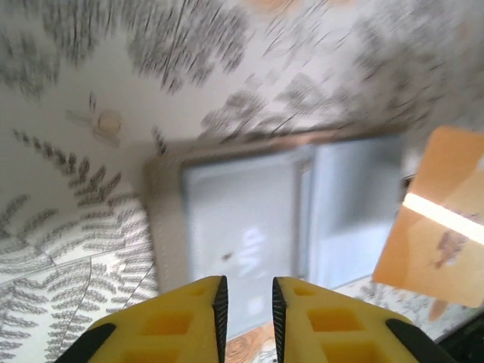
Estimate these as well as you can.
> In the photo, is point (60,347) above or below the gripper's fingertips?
Below.
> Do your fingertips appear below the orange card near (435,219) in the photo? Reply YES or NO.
YES.
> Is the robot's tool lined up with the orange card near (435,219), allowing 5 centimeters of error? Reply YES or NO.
NO
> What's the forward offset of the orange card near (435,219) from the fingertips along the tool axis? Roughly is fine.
0.05 meters.
